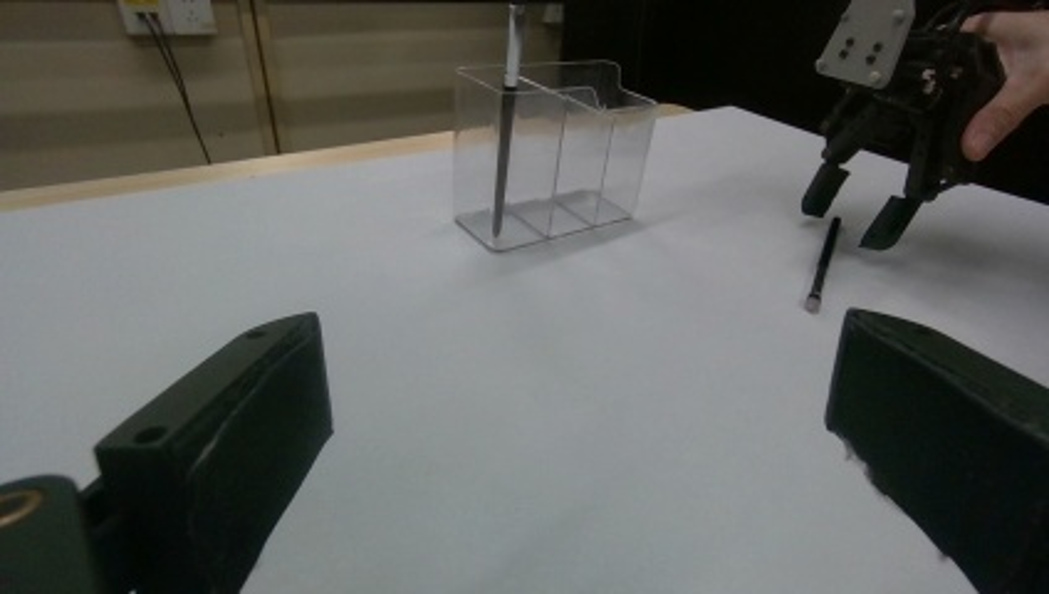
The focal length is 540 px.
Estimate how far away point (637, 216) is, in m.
0.408
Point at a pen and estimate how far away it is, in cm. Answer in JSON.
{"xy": [815, 300], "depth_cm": 32.0}
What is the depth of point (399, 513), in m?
0.189
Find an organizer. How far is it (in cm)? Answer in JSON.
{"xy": [580, 139], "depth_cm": 33.2}
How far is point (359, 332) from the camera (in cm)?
27.0
